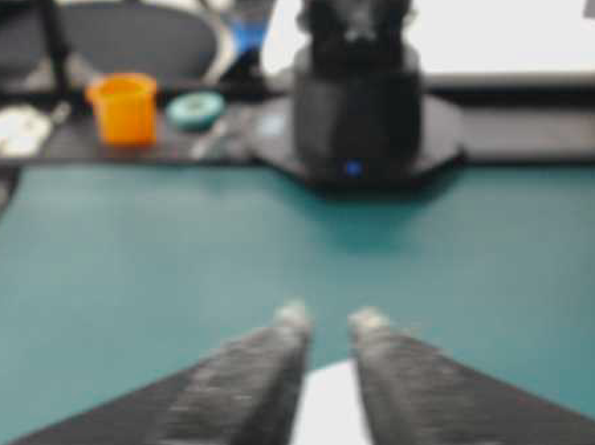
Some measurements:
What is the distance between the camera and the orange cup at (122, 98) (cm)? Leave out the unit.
83.3
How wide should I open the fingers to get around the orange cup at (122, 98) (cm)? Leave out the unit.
6.0
